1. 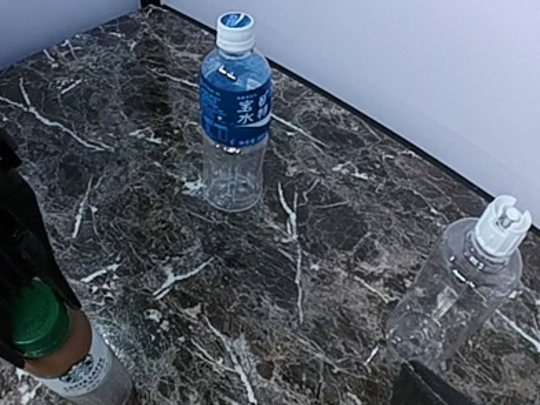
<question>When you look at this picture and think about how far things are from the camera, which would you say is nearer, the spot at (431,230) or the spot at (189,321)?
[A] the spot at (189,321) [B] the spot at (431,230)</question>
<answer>A</answer>
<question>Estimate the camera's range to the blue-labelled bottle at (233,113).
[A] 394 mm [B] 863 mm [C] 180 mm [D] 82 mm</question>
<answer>A</answer>
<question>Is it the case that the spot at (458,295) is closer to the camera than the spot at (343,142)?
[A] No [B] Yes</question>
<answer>B</answer>
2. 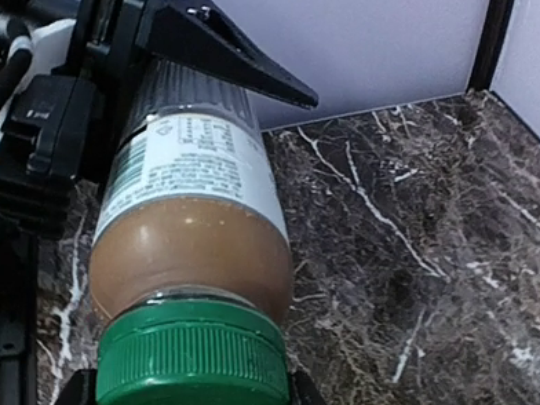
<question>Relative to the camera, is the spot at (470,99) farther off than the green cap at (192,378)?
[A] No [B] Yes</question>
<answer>B</answer>
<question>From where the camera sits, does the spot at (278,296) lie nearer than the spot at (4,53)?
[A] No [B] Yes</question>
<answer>B</answer>
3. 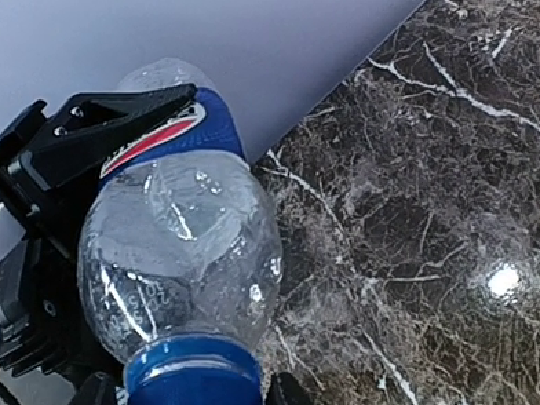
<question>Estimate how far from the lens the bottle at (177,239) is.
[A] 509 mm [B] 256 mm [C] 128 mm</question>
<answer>C</answer>
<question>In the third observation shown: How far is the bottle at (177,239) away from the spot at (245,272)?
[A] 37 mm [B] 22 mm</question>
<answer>B</answer>
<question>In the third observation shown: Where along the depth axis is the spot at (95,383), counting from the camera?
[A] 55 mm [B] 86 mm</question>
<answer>B</answer>
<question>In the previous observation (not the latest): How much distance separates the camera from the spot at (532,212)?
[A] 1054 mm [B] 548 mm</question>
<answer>B</answer>
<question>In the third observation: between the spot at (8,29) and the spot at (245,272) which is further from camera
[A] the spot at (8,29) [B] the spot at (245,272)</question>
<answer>A</answer>
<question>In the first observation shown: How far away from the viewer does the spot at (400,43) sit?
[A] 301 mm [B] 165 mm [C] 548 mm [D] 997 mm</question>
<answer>C</answer>
